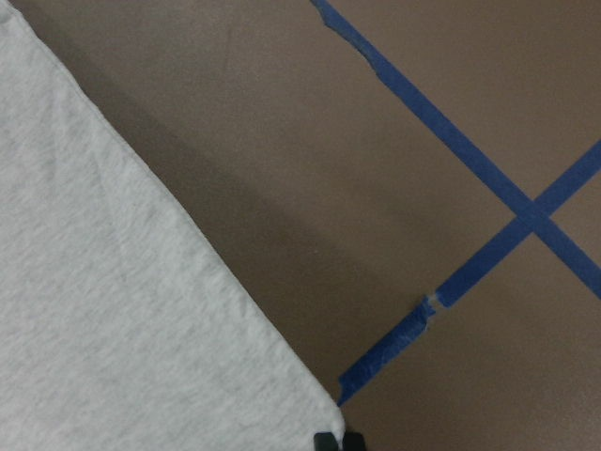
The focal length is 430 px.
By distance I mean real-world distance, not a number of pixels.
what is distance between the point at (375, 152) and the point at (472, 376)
112 mm
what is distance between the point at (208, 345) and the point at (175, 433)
39 mm
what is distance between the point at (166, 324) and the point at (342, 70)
149 mm
